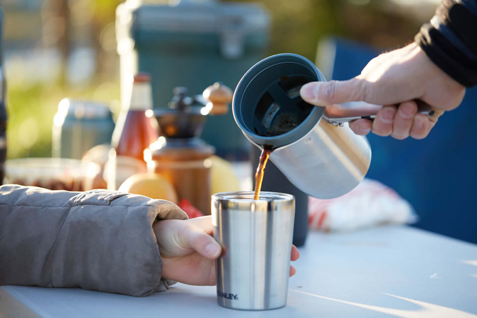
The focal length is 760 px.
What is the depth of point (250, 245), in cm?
79.0
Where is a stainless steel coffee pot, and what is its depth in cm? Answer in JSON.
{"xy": [302, 126], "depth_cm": 81.3}
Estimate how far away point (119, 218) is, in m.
0.85
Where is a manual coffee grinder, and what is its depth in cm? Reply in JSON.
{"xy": [187, 143], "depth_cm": 114.1}
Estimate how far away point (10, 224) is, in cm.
88.3
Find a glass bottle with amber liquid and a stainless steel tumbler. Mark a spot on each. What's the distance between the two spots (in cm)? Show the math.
Glass bottle with amber liquid: at (132, 134), depth ≈ 123.6 cm
Stainless steel tumbler: at (252, 249), depth ≈ 79.0 cm
Difference across the image ≈ 23.0 cm
Depth difference = 123.6 - 79.0 = 44.6 cm
Straight-line distance = √(difference across the image² + depth difference²) = √(23.0² + 44.6²) = 50.2 cm
